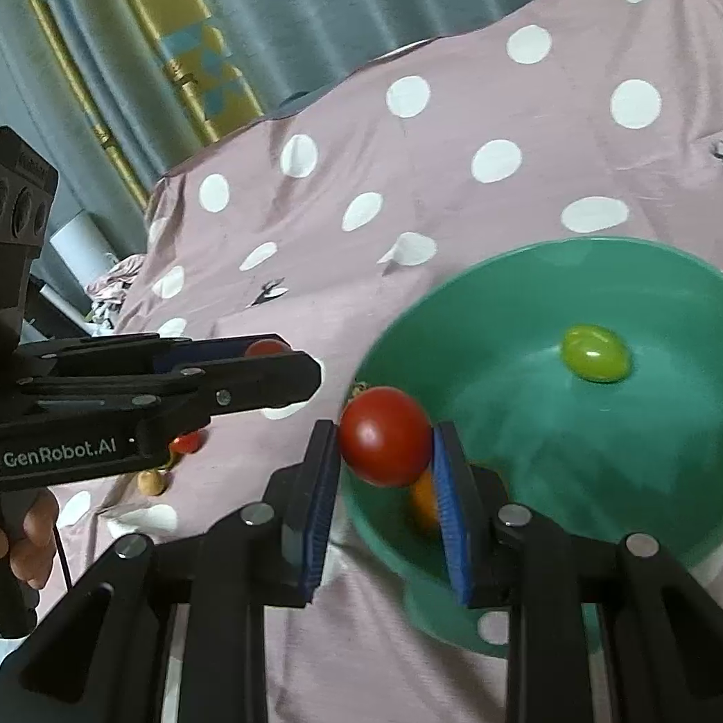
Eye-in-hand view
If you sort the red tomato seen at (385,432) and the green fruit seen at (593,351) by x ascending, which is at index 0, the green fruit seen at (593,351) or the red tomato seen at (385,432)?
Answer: The red tomato
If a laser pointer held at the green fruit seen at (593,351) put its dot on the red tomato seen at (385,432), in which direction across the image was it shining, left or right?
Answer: Left
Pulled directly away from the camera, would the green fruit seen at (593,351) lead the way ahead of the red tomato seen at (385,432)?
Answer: Yes
